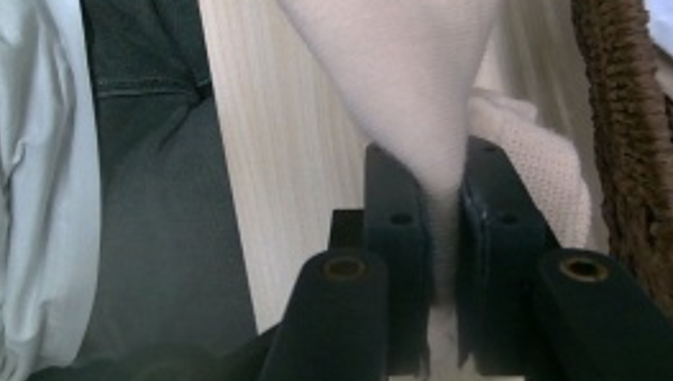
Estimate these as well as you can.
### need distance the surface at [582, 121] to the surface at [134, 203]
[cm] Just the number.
27.7

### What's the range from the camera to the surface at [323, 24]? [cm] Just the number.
8.8

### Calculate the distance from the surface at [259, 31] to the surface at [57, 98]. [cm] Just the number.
15.9

